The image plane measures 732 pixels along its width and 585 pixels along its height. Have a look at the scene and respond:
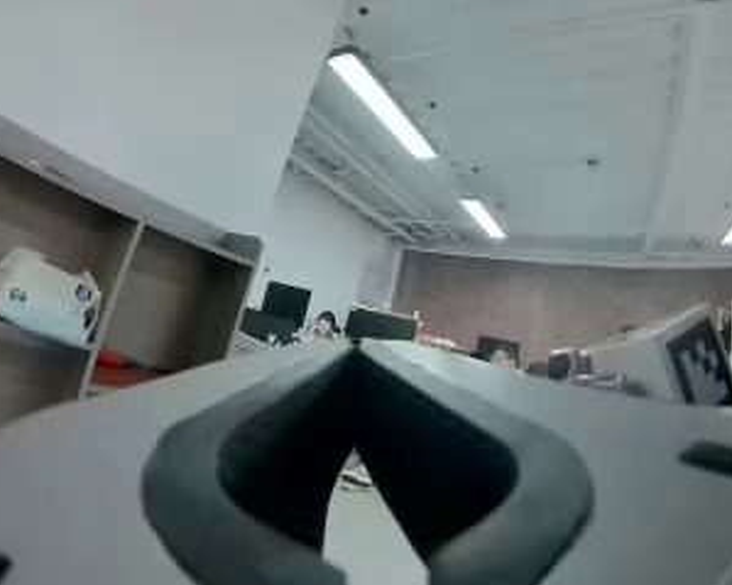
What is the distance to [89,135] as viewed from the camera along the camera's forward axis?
1.730 feet

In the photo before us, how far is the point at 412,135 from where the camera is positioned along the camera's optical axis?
8.208 ft

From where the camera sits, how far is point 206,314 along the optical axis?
801 millimetres

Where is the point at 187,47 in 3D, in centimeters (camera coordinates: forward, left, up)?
(62.2, 39.5, 50.4)

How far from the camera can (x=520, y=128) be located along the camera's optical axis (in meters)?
2.77

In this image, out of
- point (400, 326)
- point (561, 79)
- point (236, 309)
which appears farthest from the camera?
point (400, 326)

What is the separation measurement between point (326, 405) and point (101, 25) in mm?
783

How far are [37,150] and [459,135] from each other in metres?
3.26

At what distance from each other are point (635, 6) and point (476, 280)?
4.71 metres

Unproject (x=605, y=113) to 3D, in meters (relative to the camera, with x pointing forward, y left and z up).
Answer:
(2.290, -1.856, 1.232)

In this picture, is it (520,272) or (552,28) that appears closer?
(552,28)

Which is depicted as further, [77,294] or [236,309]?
[236,309]

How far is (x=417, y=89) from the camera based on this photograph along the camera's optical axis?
255.3 cm

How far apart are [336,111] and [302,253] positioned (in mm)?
2007

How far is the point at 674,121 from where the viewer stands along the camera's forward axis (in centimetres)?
209.0

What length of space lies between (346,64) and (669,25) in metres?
1.92

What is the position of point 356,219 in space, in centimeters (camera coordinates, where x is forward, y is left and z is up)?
(523.3, 13.9, 103.8)

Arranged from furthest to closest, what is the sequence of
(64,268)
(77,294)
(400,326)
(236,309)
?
1. (400,326)
2. (236,309)
3. (64,268)
4. (77,294)

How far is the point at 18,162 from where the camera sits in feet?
1.18

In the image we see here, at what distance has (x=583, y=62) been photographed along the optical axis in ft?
6.06

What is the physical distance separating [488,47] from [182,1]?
204.1cm

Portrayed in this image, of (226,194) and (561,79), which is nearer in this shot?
(226,194)

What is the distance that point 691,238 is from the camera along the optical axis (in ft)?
13.15
